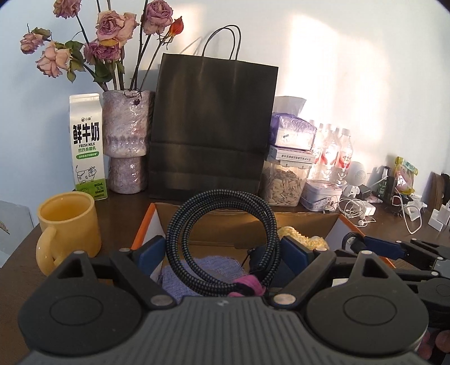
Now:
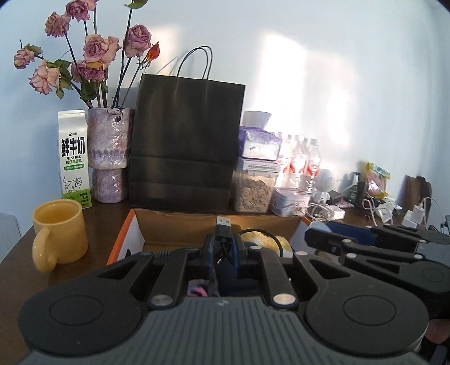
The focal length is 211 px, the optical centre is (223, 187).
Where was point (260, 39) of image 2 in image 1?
[289, 21]
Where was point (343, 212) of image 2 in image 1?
[374, 208]
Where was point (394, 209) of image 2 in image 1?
[421, 207]
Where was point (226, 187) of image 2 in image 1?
[256, 178]
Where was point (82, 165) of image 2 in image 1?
[96, 153]
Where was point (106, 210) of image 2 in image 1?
[123, 202]
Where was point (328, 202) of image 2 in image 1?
[357, 197]
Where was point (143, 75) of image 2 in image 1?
[165, 55]
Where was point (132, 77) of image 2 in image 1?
[151, 58]
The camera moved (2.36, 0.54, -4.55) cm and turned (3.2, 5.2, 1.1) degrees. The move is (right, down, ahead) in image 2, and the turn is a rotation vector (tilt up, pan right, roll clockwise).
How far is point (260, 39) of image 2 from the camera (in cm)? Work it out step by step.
In image 1: (289, 21)
Lens distortion: too large to triangulate
Depth ~ 52.3 cm
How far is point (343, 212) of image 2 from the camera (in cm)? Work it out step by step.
In image 1: (374, 208)
Lens distortion: too large to triangulate
Depth ~ 59.8 cm
